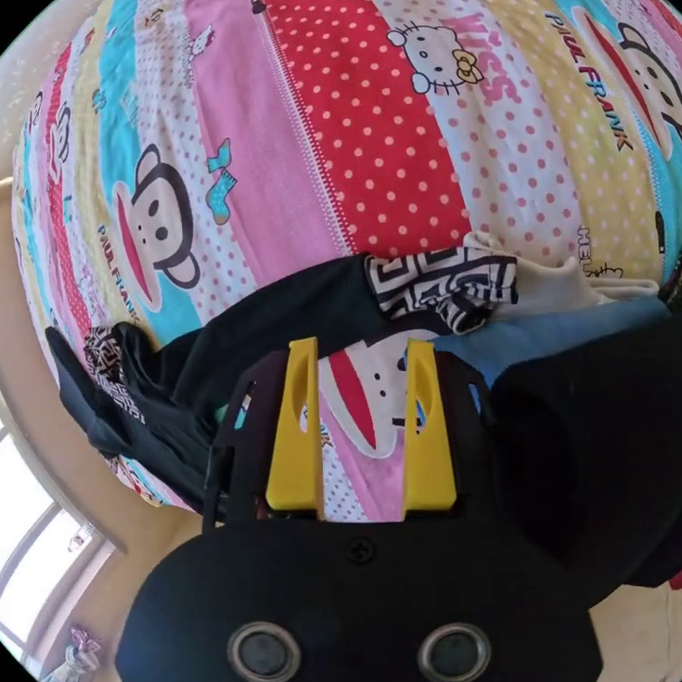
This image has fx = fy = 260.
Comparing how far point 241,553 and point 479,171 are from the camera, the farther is point 479,171.
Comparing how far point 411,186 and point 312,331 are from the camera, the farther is point 312,331.
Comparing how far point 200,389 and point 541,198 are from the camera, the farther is point 200,389.
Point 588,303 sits 15 cm from the camera.
